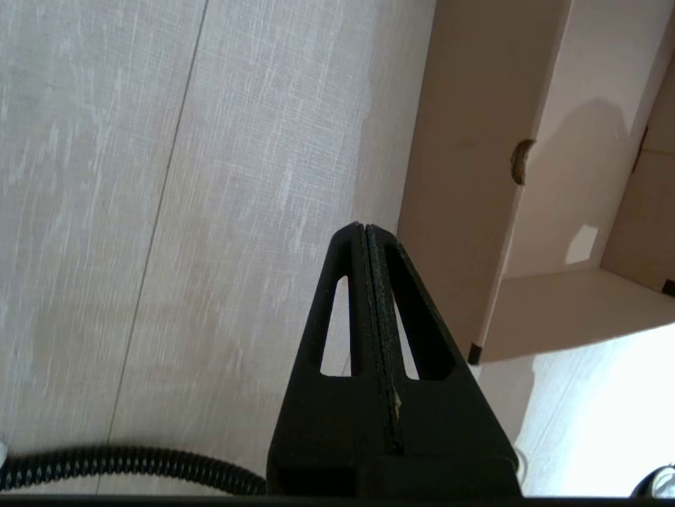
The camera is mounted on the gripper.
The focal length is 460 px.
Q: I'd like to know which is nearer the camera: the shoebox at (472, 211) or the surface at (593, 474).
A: shoebox at (472, 211)
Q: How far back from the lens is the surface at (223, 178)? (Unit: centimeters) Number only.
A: 31.1
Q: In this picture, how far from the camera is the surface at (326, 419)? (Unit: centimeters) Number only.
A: 7.2
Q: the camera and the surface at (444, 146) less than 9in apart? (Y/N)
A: N.
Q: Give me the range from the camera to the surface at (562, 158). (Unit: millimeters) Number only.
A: 451
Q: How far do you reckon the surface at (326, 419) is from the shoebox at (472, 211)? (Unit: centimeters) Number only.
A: 26.1
